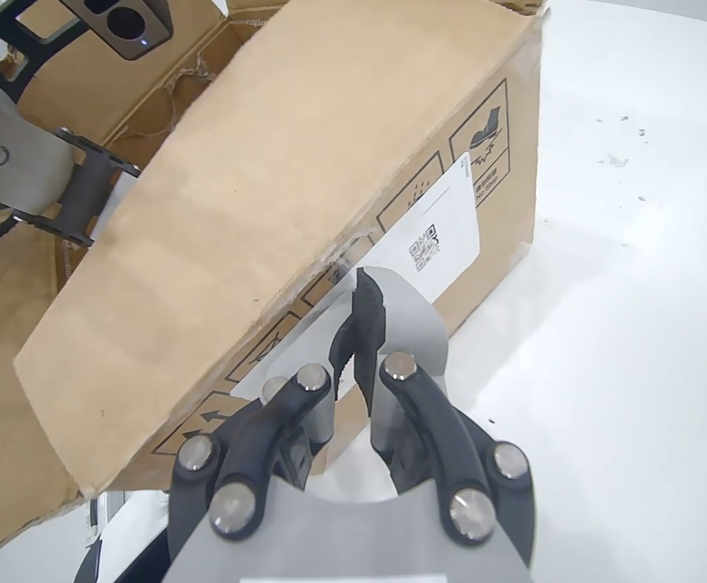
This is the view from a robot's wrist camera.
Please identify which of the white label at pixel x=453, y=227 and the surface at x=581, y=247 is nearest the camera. The white label at pixel x=453, y=227.
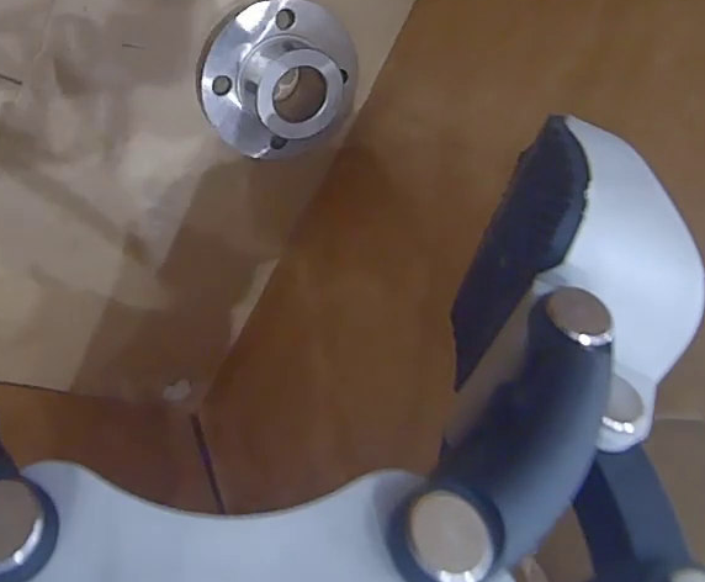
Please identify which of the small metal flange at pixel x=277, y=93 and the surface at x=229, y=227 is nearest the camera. The small metal flange at pixel x=277, y=93.
